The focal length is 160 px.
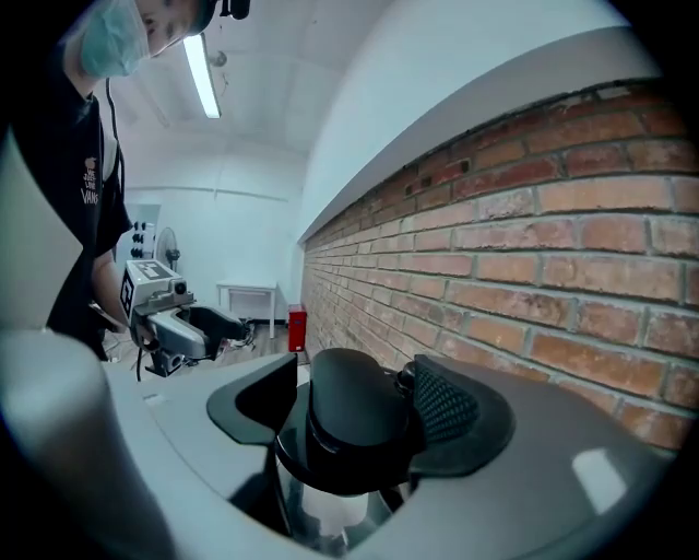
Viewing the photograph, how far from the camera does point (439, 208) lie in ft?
1.189

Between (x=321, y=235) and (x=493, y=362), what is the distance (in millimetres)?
1506

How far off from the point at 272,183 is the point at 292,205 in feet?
1.698

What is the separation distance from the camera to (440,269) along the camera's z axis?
0.354m

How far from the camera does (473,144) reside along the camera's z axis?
0.851ft

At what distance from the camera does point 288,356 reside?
0.257 ft

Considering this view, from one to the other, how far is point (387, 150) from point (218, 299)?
111.73 inches

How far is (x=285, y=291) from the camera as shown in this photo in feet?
8.522

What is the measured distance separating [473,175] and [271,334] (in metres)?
2.643

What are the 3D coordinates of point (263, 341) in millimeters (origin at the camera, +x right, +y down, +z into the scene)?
(-1196, 901, 2044)

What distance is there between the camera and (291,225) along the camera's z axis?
257.8 cm

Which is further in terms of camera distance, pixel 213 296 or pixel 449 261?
pixel 213 296

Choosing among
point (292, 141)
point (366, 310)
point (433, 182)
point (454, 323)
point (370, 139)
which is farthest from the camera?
point (292, 141)

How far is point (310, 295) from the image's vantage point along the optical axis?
70.43 inches

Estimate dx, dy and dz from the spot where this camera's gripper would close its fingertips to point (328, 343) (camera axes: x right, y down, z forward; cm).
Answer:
(-14.3, 40.7, 96.8)

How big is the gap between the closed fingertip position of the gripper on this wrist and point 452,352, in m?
0.314

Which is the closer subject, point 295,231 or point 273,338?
point 273,338

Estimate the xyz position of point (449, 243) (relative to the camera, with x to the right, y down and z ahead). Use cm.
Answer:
(22.4, -7.5, 33.6)

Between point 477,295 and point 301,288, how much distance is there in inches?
97.21

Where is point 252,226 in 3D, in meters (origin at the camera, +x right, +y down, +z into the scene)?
(-1.559, -0.796, 2.360)

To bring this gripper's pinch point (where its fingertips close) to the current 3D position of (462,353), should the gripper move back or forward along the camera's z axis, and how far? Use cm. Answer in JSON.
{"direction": "forward", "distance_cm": 17.0}

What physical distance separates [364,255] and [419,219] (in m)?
0.323

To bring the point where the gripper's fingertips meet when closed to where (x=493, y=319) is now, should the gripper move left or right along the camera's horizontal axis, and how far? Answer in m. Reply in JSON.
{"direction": "right", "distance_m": 0.261}

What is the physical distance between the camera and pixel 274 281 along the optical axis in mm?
2533

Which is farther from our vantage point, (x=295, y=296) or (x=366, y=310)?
(x=295, y=296)

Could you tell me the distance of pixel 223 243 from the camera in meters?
2.201

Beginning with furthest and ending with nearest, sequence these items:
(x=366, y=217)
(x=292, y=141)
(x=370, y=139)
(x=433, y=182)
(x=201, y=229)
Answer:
(x=292, y=141) → (x=201, y=229) → (x=366, y=217) → (x=370, y=139) → (x=433, y=182)
